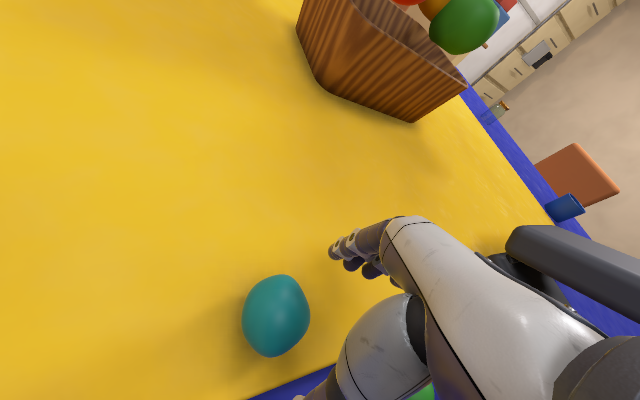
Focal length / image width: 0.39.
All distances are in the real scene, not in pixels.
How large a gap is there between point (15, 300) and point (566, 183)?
105.20 inches

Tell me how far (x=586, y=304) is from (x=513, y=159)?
0.708 m

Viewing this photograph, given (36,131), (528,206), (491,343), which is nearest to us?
(491,343)

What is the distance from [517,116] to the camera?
14.228 ft

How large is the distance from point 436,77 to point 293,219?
0.467 metres

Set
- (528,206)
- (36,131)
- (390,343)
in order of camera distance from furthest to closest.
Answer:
(528,206) > (36,131) > (390,343)

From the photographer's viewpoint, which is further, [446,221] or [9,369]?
[446,221]

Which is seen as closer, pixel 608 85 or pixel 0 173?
pixel 0 173

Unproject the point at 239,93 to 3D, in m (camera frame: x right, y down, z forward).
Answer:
(-0.119, -0.158, 0.392)

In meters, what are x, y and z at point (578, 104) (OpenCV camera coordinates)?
(3.665, -1.354, 3.754)

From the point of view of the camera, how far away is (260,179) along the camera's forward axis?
327 millimetres

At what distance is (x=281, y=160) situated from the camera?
36.6 centimetres

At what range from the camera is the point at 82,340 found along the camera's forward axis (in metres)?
0.173

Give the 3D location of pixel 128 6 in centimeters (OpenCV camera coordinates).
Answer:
(-26.1, -26.4, 36.1)

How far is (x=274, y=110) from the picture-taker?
0.417 m

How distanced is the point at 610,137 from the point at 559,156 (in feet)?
8.492

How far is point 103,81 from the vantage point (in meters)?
0.281

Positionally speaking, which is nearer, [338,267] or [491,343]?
[491,343]

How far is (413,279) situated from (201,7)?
0.566m

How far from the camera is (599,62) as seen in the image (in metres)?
3.608

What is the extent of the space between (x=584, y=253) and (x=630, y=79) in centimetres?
493.3

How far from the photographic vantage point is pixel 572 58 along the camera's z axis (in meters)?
3.831

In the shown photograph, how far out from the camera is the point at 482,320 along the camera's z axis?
0.068m
